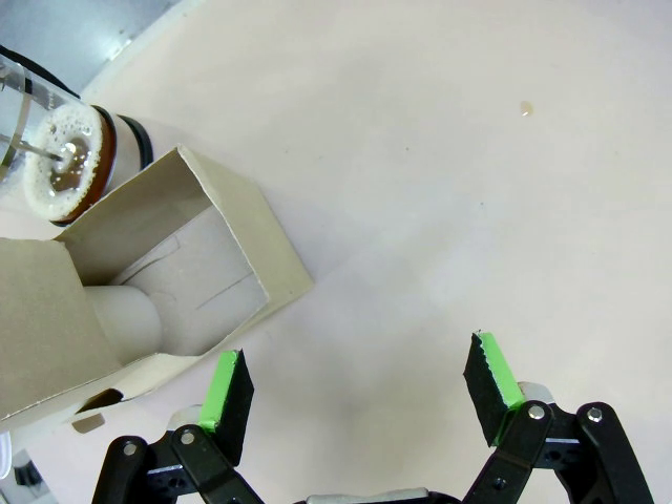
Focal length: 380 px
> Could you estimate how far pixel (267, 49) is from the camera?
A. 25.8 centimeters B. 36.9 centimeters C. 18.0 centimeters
A
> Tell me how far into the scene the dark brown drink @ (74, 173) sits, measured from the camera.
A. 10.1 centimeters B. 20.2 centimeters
B
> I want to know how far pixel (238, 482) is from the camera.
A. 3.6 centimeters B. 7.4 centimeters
B
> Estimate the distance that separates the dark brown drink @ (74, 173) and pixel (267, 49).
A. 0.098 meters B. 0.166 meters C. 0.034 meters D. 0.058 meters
B
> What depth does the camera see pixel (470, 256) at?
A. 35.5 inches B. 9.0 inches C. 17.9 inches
B
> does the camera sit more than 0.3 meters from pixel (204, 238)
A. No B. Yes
A
